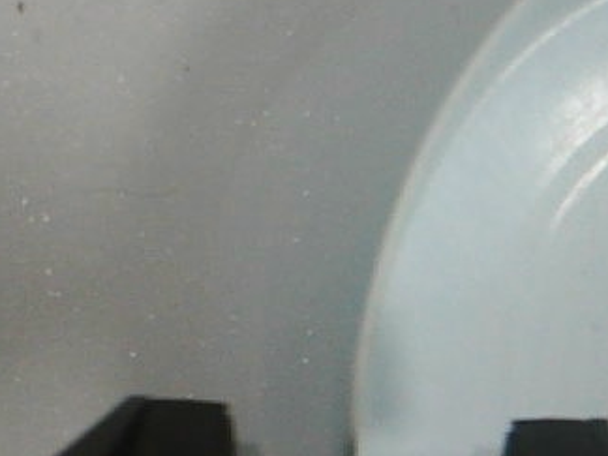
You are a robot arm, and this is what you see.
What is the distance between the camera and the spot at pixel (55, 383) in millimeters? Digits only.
156

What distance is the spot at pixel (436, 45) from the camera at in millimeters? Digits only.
169

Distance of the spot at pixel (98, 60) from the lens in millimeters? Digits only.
153

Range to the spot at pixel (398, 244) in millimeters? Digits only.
168

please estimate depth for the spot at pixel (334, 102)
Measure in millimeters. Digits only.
165

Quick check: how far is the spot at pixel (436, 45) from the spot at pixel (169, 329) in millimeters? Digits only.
70

